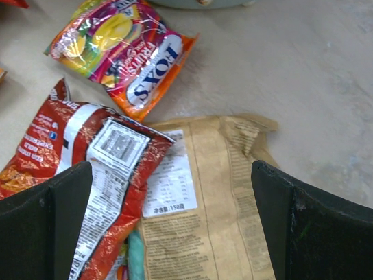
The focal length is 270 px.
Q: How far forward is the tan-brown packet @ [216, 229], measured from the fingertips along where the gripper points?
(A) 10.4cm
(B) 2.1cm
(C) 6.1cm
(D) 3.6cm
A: (B)
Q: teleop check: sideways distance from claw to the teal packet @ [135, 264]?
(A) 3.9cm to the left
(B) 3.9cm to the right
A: (A)
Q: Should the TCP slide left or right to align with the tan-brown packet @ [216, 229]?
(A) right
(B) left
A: (A)
